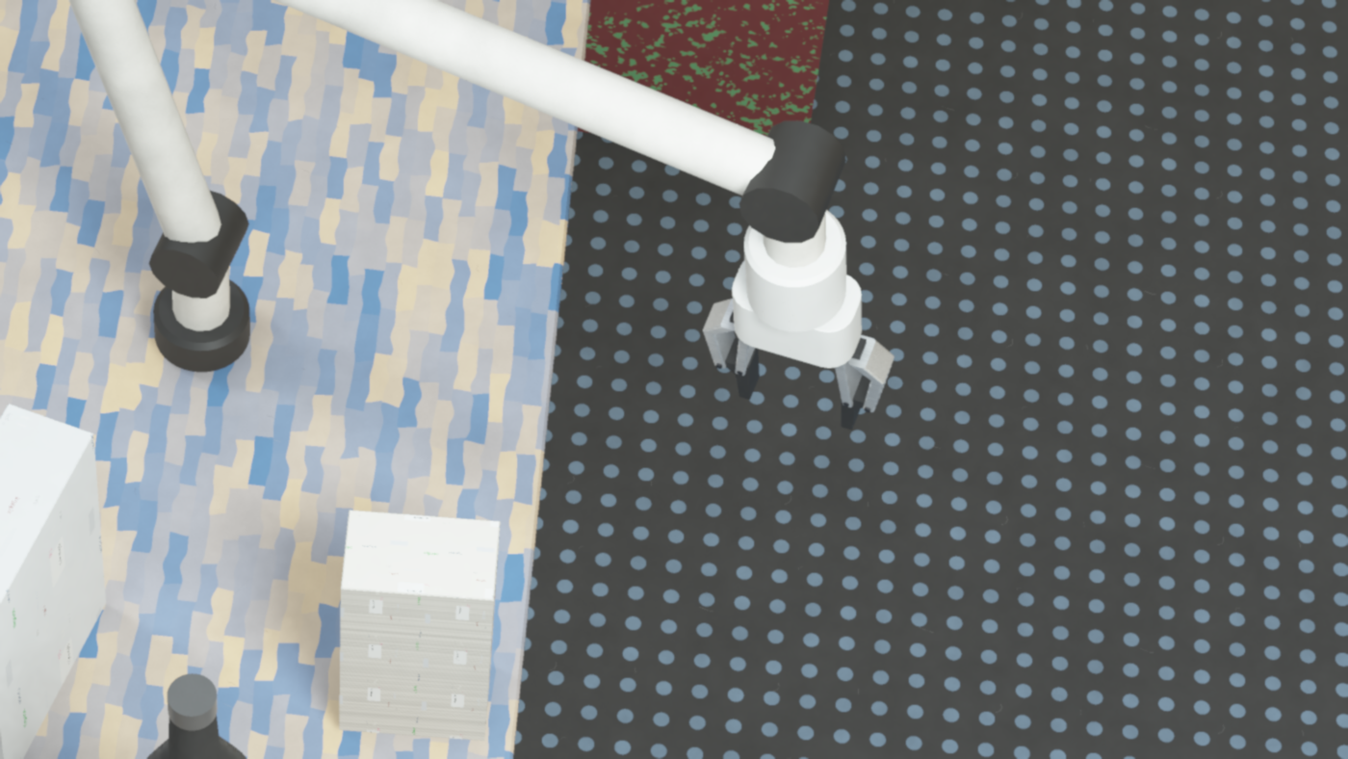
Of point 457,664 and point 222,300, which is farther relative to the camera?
point 222,300

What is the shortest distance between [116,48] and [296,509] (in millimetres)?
380

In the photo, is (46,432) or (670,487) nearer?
(46,432)

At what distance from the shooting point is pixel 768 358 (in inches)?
157.24

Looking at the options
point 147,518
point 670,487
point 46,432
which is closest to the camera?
point 46,432

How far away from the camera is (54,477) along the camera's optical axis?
284.3 centimetres

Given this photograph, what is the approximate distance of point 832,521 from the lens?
389.9 cm

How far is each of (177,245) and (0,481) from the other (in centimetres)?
27.5

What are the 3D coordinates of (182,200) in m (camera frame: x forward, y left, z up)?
(3.015, 0.337, 0.122)

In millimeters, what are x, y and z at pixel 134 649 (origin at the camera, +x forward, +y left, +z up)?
(3019, 370, -185)

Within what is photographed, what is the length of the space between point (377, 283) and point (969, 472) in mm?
888

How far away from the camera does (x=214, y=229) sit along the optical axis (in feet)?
10.012

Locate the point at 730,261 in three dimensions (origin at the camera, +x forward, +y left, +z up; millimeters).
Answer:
(4053, -52, 109)

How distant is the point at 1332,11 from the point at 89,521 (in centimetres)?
175.3

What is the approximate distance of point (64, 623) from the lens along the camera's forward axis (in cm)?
295.0

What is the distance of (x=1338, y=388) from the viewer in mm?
4018

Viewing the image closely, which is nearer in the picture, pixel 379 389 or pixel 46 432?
pixel 46 432

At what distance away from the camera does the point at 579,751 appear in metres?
3.749

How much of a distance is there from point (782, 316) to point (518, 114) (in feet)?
1.734

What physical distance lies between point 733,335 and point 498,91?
29.3 centimetres

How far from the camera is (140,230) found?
10.564ft

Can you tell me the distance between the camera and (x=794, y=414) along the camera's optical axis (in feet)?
12.995

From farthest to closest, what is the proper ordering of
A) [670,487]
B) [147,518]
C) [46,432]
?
[670,487]
[147,518]
[46,432]
